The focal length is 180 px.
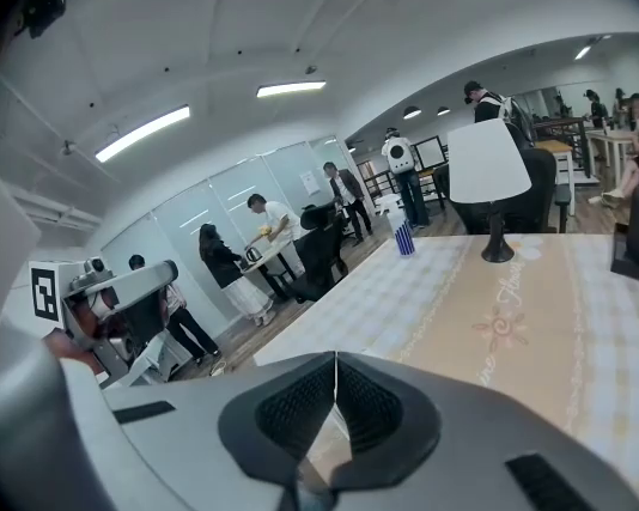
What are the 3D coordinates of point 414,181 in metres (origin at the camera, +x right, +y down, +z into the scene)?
(1.370, -1.112, 2.349)

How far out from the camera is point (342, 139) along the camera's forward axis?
4.054 meters

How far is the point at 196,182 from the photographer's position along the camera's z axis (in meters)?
2.762

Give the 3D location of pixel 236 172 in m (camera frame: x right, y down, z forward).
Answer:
(-1.531, -1.507, 3.071)

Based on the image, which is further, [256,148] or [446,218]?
[256,148]

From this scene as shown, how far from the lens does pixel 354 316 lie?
49.9cm

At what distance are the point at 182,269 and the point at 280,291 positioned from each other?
5.600 feet

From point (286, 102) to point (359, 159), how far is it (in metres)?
2.368

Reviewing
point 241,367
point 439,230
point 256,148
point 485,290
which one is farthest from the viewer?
point 256,148

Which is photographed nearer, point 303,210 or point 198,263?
point 198,263

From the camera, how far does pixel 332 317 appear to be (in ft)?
1.795

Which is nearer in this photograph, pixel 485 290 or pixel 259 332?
pixel 485 290

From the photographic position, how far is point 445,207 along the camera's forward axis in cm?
279.2

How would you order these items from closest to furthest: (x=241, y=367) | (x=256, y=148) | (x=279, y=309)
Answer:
(x=241, y=367)
(x=279, y=309)
(x=256, y=148)

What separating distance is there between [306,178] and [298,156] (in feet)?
1.720

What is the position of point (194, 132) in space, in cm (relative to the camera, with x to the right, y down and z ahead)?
(-227.6, -221.2, 261.5)

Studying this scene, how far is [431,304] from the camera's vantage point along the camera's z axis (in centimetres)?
38.4

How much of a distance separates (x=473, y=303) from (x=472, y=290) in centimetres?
4.7

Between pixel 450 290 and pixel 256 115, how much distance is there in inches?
168.40

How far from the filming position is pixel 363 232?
3.881 metres

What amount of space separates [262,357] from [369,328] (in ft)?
1.177

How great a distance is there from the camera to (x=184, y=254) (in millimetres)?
2704

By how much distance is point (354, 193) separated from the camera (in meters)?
3.212
